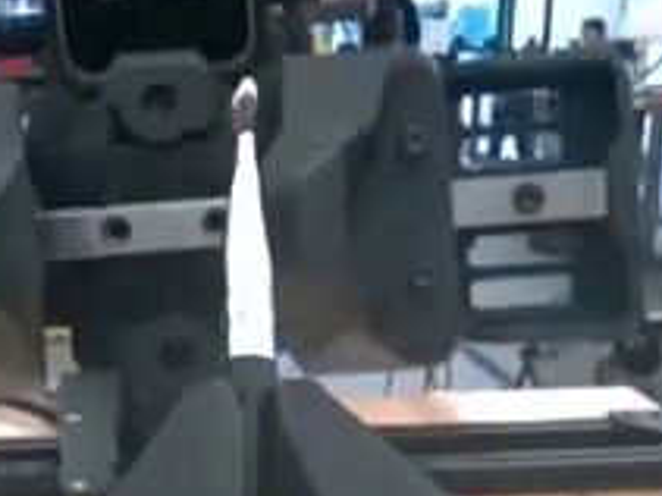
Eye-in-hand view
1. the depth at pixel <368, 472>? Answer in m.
0.084 meters.
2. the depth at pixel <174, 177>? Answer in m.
0.212 meters.
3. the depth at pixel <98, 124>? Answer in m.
0.214 meters.
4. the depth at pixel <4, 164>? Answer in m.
0.185 meters.
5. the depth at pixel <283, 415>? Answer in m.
0.095 meters.
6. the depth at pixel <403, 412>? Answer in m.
0.783 meters.
